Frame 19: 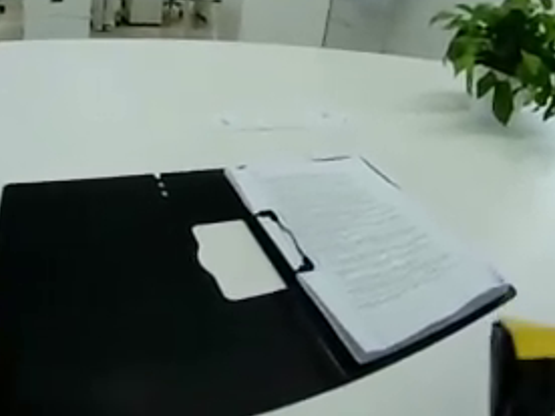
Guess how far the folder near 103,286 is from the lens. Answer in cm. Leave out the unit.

33.2

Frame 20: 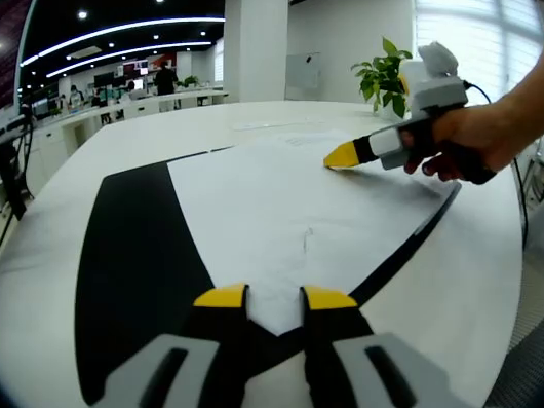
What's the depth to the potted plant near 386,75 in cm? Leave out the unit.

67.9

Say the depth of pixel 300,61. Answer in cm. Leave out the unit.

297.1

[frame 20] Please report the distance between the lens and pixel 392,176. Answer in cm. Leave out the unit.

24.9

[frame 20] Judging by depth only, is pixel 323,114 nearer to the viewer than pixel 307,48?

yep

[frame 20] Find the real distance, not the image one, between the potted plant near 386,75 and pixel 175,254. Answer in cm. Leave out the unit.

94.2

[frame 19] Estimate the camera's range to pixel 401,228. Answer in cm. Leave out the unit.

46.5

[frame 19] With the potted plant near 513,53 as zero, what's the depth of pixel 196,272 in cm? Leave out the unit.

-42.9

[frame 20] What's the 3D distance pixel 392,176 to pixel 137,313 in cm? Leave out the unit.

30.1

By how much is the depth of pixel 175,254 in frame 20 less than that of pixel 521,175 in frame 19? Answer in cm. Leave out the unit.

53.9

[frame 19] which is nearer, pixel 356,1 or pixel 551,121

pixel 551,121

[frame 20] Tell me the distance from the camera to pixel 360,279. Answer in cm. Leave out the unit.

12.8

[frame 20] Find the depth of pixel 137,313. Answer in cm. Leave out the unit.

10.2

